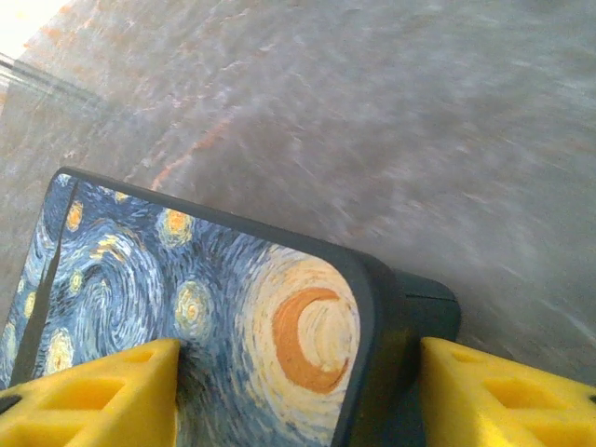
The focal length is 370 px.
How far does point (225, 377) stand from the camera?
8.3cm

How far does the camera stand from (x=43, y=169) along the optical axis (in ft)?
1.30

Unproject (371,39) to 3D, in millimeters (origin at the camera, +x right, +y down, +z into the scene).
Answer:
(33, -85, 170)

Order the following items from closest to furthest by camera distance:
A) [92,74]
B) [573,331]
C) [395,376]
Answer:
[395,376]
[573,331]
[92,74]

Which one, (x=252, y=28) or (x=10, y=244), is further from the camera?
(x=10, y=244)

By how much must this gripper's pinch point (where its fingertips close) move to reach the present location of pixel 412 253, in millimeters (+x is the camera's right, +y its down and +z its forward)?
(42, -22, 45)

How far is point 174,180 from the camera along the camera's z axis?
0.794 feet

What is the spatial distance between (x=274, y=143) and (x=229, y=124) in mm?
42

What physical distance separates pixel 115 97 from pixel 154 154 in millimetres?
104

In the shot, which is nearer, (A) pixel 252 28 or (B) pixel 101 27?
(A) pixel 252 28

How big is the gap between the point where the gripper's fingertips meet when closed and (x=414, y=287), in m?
0.04

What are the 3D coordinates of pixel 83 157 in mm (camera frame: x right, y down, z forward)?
(-205, -59, 338)

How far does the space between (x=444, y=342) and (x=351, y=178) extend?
0.09 meters

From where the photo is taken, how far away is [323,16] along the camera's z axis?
19.2 cm

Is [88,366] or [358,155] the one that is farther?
[358,155]

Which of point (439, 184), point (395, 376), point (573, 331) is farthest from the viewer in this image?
point (439, 184)

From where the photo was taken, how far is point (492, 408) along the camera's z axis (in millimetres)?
61

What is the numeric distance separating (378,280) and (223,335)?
4.0 centimetres

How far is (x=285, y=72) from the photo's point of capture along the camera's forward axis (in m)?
0.20

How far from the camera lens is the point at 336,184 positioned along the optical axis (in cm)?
16.6

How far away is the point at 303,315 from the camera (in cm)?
7.4

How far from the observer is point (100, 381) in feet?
0.23

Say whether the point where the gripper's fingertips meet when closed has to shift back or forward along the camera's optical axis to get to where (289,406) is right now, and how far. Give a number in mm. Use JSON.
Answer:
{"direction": "back", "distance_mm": 22}

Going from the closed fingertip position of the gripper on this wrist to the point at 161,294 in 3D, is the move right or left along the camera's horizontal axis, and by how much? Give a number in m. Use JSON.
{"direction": "left", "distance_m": 0.040}

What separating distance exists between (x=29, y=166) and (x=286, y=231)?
0.47 m

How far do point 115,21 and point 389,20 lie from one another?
0.32 metres

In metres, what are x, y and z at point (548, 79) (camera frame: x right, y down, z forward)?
(0.084, -0.048, 0.123)
